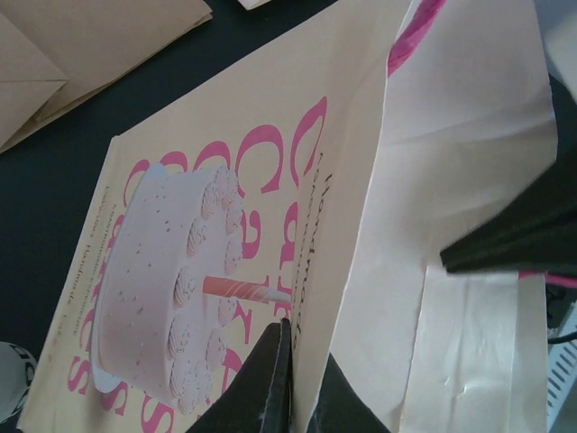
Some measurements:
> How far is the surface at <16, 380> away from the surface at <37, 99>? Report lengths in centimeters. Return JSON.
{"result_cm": 26.4}
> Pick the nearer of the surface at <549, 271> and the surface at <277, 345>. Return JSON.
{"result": "surface at <277, 345>"}
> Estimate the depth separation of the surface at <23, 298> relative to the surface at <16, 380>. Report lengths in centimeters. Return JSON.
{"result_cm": 5.7}
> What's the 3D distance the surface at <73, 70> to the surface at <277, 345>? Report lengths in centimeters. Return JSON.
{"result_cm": 44.2}
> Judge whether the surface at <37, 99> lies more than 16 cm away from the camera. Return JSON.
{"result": true}
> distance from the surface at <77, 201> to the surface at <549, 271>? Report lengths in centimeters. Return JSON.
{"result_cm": 39.2}
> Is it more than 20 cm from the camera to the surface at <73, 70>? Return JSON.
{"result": true}
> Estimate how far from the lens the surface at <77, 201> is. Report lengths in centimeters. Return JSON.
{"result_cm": 36.0}
